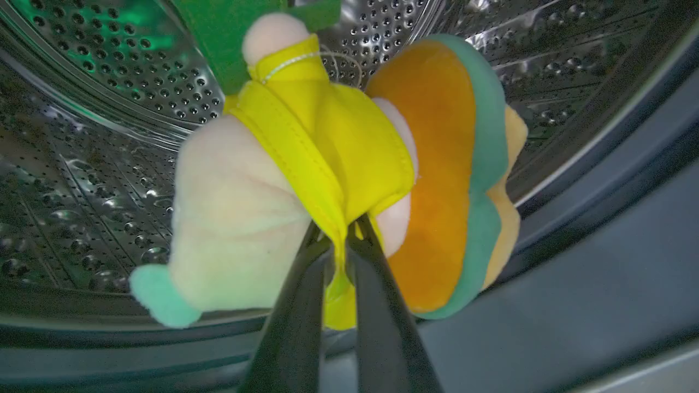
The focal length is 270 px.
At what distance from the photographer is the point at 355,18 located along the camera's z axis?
1.086 ft

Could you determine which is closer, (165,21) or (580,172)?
(580,172)

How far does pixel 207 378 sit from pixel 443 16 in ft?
1.390

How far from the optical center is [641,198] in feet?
0.338

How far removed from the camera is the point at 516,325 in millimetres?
126

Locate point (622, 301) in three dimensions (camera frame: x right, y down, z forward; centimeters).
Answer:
(11.4, 4.6, 10.3)

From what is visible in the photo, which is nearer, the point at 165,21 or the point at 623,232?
the point at 623,232

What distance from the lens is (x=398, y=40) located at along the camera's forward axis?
358 millimetres

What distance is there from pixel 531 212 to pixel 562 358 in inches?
2.68

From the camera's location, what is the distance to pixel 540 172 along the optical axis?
13.8 centimetres

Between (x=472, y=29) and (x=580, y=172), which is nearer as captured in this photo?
(x=580, y=172)

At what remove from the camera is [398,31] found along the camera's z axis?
1.152 ft

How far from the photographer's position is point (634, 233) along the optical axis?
4.04 inches

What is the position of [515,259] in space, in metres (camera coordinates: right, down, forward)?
(0.091, 0.037, 0.140)

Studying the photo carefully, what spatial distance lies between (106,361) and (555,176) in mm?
231

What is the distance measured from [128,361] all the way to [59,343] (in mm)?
29

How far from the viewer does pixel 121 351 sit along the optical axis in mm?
122
